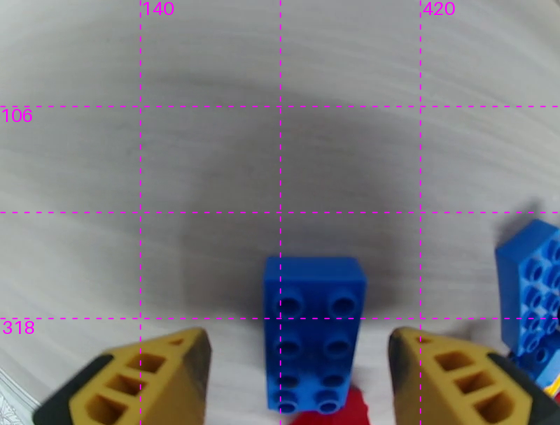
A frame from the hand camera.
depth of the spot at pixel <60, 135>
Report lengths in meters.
0.089
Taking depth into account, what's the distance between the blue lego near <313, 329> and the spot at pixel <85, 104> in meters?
0.119
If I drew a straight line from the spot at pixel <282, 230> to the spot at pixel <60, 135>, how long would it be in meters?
0.103
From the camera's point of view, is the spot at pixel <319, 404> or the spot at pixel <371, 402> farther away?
spot at pixel <371, 402>
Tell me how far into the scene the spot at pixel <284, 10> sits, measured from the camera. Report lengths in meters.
0.083
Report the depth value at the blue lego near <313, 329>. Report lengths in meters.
0.082
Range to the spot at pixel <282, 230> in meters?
0.098
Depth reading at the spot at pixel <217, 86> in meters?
0.088
